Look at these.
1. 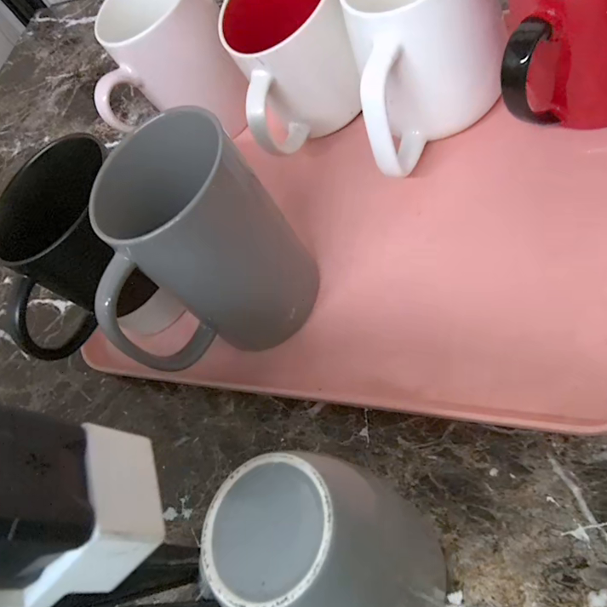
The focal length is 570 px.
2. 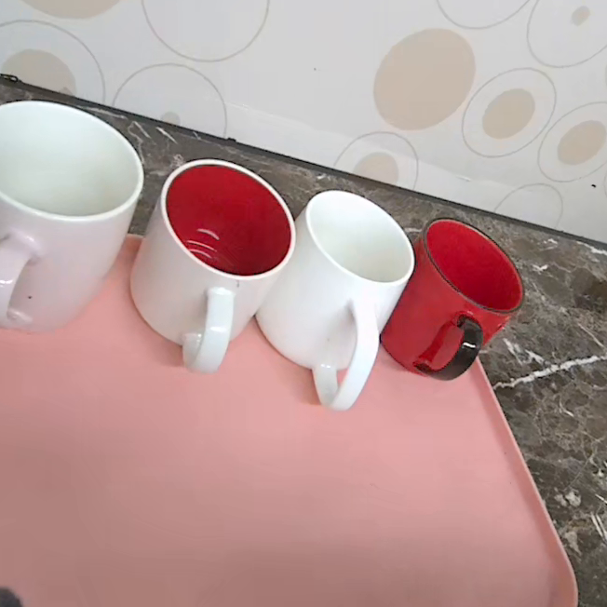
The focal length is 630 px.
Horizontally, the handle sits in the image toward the left.
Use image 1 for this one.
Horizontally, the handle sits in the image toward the left.
